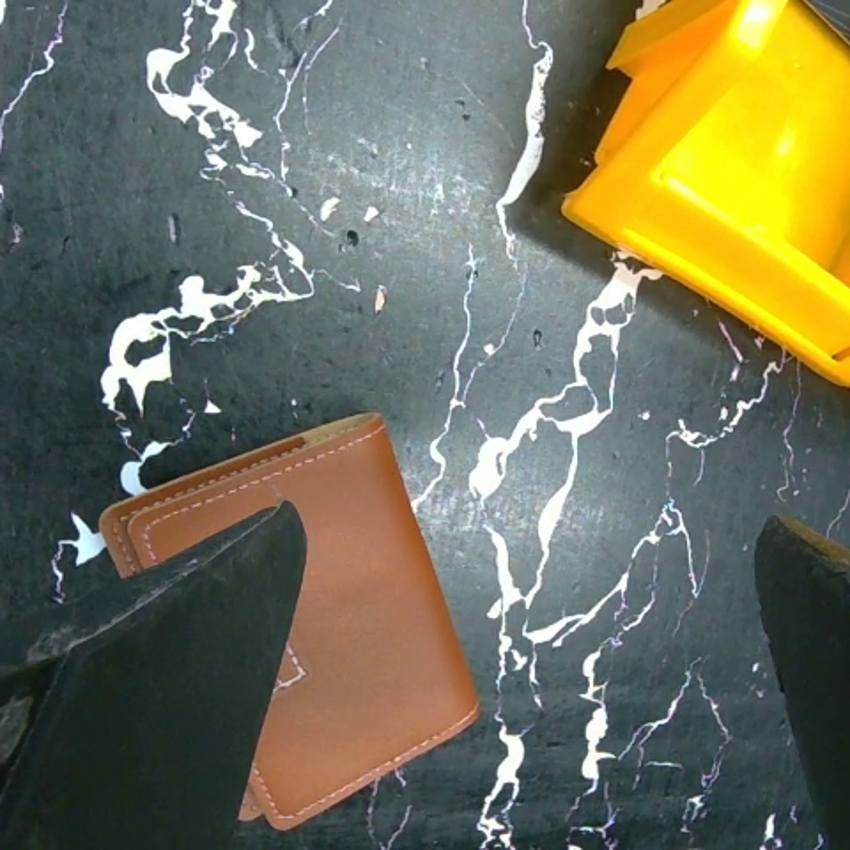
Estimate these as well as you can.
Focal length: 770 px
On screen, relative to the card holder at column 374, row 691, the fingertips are higher.
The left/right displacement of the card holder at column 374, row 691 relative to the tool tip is 4.5 centimeters to the left.
